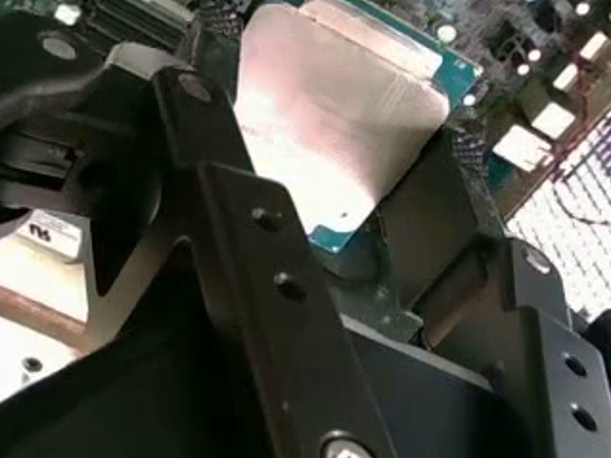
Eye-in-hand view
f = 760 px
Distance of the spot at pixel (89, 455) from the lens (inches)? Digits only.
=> 2.4
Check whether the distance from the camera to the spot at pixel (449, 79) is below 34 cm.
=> Yes
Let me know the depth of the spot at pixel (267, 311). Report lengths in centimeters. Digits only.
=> 7.5
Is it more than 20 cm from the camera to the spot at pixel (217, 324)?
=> No
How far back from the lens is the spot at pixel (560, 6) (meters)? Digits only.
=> 0.341
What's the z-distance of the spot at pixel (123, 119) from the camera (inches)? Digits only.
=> 4.1
